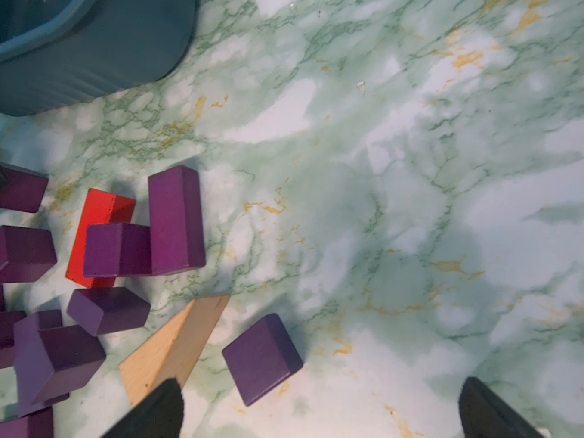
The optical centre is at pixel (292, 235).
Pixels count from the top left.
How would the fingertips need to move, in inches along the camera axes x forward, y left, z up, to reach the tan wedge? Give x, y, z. [2.0, 2.8, -0.2]
